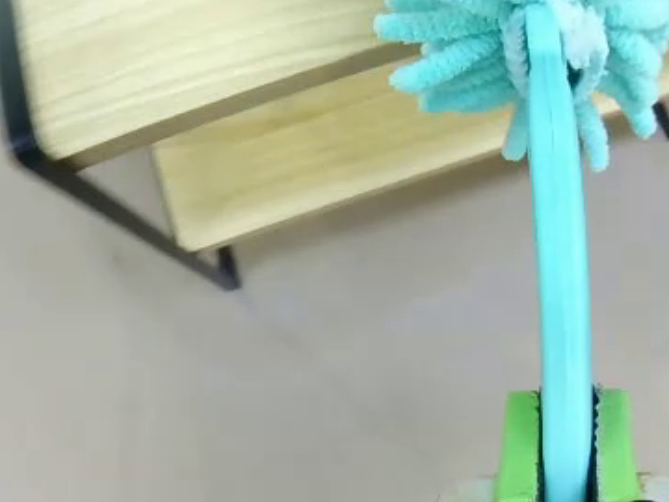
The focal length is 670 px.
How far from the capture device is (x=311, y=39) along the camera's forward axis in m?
0.22

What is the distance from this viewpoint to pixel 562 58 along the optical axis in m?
0.14

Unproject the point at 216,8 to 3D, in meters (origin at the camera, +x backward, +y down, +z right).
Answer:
(-0.219, -0.084, -0.040)

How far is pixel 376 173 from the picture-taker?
376mm

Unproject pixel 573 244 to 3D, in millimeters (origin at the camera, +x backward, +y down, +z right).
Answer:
(-132, -2, 49)

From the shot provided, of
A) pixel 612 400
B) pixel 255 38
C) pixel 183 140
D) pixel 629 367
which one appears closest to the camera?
pixel 612 400

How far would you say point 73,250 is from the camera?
49.5 centimetres

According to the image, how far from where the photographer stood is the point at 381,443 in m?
0.51

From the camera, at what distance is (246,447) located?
49.1cm

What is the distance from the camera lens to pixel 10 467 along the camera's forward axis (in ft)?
1.48

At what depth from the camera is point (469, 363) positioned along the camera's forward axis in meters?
0.54

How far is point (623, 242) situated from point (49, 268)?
1.491ft

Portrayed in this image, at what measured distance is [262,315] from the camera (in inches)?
20.25

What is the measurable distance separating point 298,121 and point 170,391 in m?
0.24

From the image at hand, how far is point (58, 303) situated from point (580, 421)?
0.44 metres

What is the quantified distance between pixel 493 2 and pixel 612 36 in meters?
0.04

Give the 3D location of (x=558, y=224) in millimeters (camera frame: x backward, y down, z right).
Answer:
(-134, -6, 46)

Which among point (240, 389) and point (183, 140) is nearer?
point (183, 140)

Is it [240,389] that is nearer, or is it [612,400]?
[612,400]

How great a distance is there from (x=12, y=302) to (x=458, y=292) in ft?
1.18

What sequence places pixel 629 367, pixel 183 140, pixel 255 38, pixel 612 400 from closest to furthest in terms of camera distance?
1. pixel 612 400
2. pixel 255 38
3. pixel 183 140
4. pixel 629 367

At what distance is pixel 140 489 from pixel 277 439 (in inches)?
4.42

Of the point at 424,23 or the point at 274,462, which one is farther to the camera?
the point at 274,462
